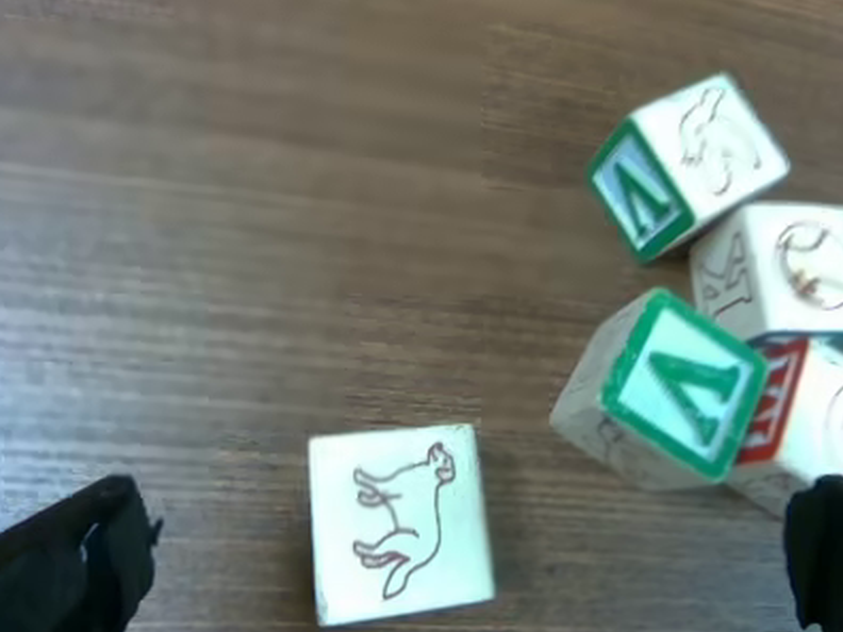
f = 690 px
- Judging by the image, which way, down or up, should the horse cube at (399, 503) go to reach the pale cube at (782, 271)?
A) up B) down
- A
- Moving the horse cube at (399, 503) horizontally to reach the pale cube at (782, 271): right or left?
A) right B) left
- A
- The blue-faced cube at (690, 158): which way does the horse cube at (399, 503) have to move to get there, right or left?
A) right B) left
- A
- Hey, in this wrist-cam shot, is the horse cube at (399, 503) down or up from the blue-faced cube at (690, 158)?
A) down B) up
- A
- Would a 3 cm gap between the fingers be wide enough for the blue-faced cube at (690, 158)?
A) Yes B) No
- B
